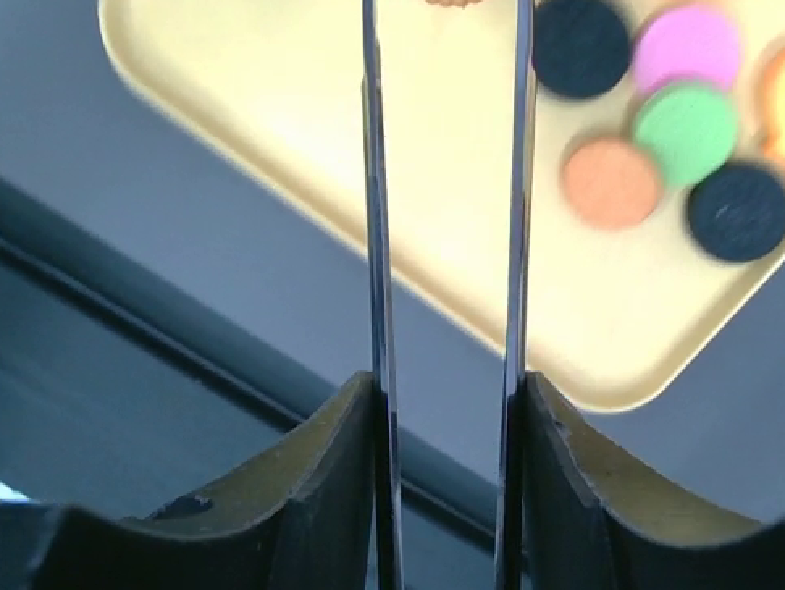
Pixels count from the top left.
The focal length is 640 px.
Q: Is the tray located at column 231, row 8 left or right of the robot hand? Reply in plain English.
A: Going by the photo, left.
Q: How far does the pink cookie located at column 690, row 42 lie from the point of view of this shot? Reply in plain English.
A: Roughly 26cm.
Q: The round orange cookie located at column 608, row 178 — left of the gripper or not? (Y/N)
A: N
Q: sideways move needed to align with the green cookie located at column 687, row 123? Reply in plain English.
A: Around 10cm right.
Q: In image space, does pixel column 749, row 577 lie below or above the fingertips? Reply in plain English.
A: In the shot, pixel column 749, row 577 is below the fingertips.
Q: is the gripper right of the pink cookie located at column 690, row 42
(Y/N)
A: N
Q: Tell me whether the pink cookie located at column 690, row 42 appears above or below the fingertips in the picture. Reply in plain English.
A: The pink cookie located at column 690, row 42 appears above the fingertips in the picture.
